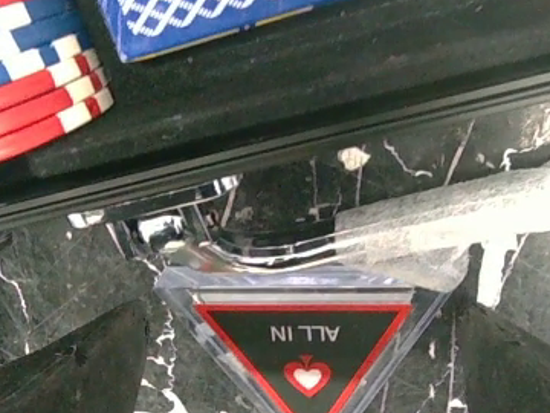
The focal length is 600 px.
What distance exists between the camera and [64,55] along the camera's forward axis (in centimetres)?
10.0

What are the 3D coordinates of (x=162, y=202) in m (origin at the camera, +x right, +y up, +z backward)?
(-0.020, 0.001, -0.107)

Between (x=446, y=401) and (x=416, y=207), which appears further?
(x=446, y=401)

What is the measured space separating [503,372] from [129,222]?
77 mm

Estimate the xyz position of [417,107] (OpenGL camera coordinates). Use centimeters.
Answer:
(2.2, 1.5, -9.4)

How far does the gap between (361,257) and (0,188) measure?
0.243 ft

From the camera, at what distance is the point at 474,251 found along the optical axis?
0.141m

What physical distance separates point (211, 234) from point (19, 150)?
0.037 metres

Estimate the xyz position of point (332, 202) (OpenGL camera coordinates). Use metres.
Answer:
(0.014, 0.001, -0.141)

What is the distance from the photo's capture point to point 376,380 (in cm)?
15.1

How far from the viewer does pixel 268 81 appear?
0.093 meters

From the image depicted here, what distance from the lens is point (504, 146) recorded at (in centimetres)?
12.9

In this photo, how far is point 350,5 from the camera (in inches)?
3.71

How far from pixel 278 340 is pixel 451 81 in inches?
3.21

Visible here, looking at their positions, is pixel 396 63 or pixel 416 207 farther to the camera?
pixel 416 207

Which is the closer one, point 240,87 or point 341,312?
point 240,87

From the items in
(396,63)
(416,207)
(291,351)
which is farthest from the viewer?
(291,351)

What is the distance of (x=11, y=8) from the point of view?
0.093m

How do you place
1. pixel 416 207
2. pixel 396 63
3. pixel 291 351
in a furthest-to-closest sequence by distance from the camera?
pixel 291 351, pixel 416 207, pixel 396 63

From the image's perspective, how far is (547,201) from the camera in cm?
12.1

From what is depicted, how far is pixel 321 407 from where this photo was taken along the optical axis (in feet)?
0.508

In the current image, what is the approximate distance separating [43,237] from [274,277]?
0.062 metres

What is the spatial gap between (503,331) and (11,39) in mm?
103
